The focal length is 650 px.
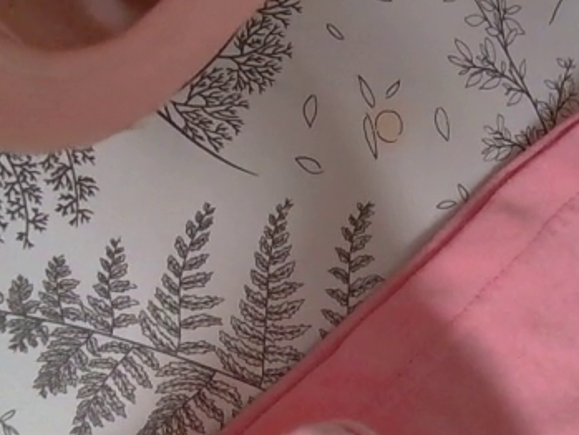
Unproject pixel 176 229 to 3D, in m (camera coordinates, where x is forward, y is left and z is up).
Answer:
(0.146, 0.025, -0.003)

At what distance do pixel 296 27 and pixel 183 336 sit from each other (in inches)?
2.90

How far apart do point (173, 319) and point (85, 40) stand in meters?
0.061

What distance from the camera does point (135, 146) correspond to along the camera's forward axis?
0.143m

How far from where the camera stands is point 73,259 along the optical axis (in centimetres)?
14.2

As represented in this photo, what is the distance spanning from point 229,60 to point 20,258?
6.1 cm

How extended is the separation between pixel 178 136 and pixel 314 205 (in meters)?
0.034

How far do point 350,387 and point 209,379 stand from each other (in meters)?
0.034

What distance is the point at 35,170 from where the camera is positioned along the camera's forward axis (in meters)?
0.139

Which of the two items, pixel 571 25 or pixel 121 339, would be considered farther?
pixel 571 25

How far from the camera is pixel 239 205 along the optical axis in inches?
5.87

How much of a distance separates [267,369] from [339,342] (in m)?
0.018

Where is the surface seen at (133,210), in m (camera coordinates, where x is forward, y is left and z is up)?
(0.144, 0.033, 0.001)

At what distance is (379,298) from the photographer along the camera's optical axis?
0.517 feet

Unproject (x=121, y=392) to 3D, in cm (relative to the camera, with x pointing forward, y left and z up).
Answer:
(14.6, 3.8, -3.9)

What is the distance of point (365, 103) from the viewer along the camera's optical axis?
0.507 feet

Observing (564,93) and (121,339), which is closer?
(121,339)

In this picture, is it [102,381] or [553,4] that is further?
[553,4]

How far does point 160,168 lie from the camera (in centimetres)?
14.5

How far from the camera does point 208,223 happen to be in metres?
0.148

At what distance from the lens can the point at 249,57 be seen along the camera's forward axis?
147 millimetres
